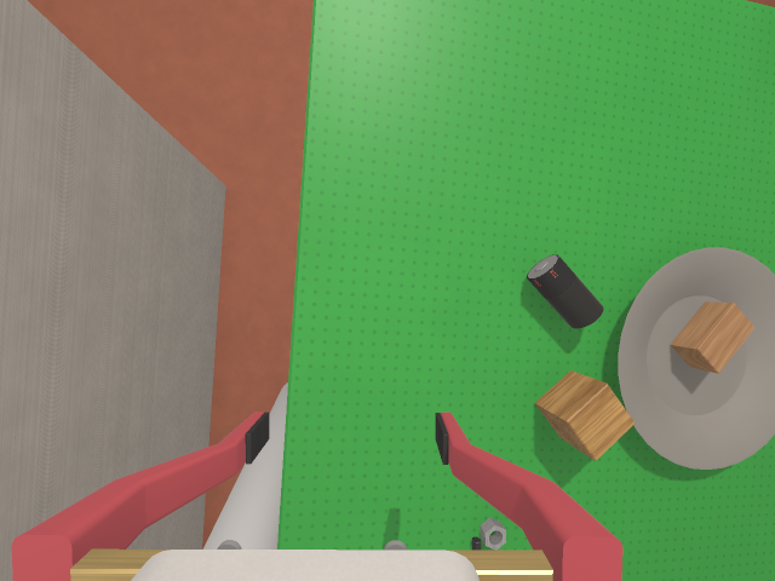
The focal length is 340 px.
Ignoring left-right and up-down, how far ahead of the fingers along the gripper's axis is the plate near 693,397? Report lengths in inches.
Roughly 4.8 inches.
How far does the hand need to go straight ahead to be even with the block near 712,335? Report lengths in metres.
Roughly 0.100 metres.
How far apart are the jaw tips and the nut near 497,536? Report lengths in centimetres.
Roughly 18.3 centimetres.
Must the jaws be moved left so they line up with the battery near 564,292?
No.
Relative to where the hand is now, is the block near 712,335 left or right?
Right.
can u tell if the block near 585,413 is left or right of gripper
Right.
